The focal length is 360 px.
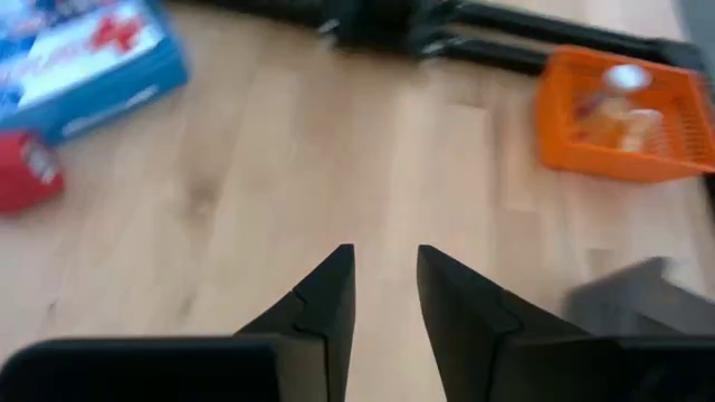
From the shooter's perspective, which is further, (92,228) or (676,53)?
(676,53)

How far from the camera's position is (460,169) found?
342 mm

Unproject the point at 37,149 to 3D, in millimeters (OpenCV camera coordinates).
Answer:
(-228, -36, 256)

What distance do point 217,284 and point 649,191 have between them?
41.8 centimetres

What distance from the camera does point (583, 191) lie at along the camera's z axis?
352 mm

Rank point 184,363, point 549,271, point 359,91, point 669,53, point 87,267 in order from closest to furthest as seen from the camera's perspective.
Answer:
point 184,363 < point 87,267 < point 549,271 < point 359,91 < point 669,53

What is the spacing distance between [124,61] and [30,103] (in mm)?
69

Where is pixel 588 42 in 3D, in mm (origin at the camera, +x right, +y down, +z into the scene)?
(261, -176, 405)

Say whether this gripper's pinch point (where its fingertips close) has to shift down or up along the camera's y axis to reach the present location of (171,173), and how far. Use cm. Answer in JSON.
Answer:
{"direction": "up", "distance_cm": 4.0}

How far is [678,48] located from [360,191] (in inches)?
16.56

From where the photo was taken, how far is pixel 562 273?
1.043 feet

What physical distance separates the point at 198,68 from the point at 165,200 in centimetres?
13.4

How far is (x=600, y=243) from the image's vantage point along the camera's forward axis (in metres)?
0.334

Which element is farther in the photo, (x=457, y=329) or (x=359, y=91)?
(x=359, y=91)

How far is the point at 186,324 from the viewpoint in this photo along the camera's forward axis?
0.261 meters

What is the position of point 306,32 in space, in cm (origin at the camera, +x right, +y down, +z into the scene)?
(-5.2, -17.2, 37.5)

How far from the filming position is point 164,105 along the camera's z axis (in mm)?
322

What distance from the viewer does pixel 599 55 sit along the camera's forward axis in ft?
1.118

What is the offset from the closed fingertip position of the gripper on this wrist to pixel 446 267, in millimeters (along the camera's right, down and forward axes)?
(11, -2, -21)

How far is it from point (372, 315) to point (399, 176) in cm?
12.3

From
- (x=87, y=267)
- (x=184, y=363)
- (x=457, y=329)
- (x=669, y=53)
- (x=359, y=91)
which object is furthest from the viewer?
(x=669, y=53)

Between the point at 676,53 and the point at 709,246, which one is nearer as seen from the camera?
the point at 709,246

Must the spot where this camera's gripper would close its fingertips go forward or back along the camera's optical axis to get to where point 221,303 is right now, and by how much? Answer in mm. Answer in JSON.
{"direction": "forward", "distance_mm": 160}

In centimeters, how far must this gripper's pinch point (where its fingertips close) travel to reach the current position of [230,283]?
20.3

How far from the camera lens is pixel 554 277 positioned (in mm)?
315

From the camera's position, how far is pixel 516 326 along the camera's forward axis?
6.0 centimetres

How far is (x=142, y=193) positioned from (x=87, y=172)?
0.157 ft
